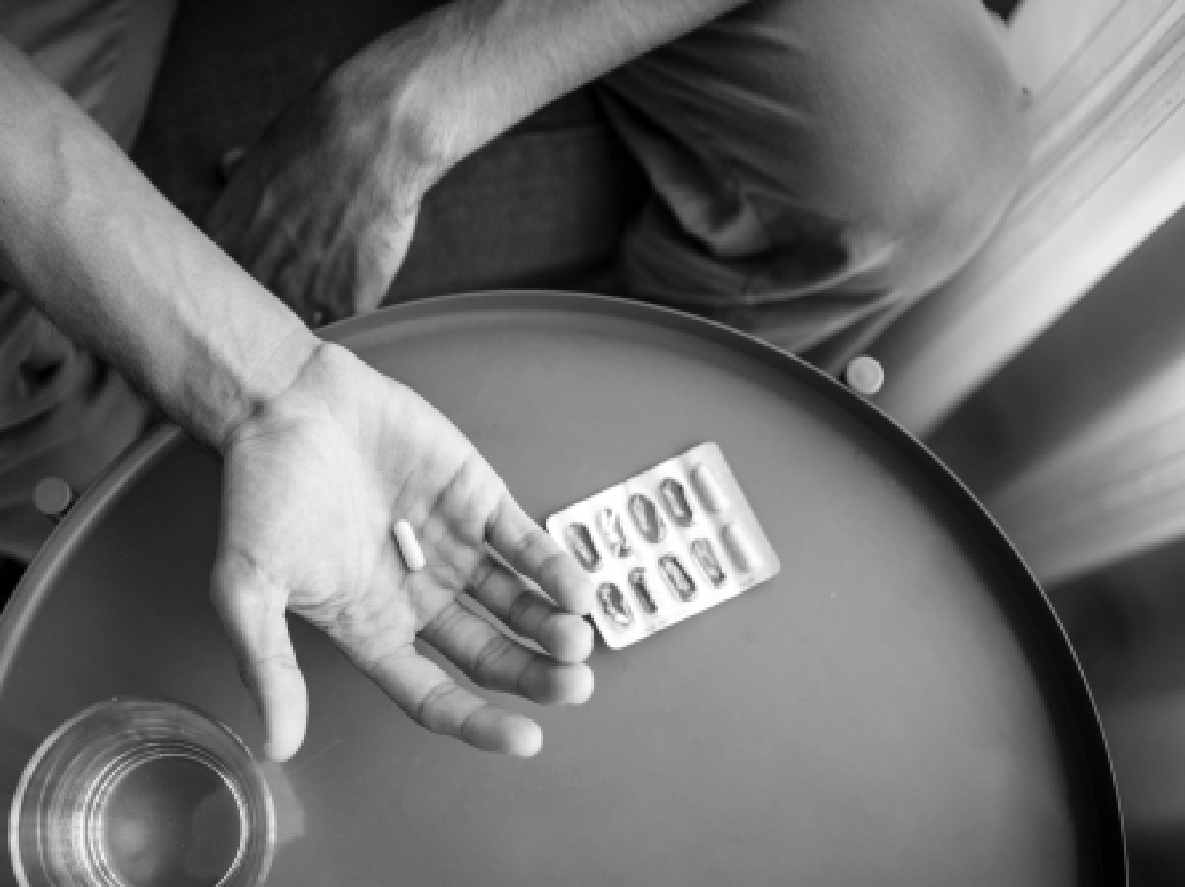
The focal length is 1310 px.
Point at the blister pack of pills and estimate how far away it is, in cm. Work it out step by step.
Location: (667, 544)
Opposite edges: (589, 574), (752, 512)
Span in the image = √((752 − 589)² + (574 − 512)²) = 174 px
Actual span ≈ 7.6 cm
Distance from the camera = focal length × actual span / span in the image = 1310 × 7.6 / 174 = 57.2 cm
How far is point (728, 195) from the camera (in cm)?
72.9
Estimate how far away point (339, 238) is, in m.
0.636
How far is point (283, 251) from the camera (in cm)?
64.9
